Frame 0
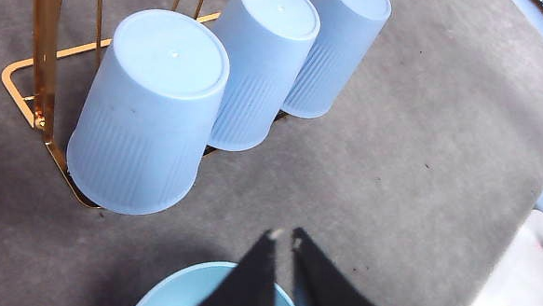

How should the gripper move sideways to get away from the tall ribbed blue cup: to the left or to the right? left
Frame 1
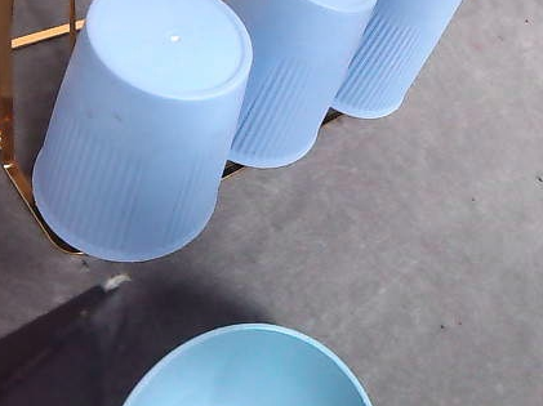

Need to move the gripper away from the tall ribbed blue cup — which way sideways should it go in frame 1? right
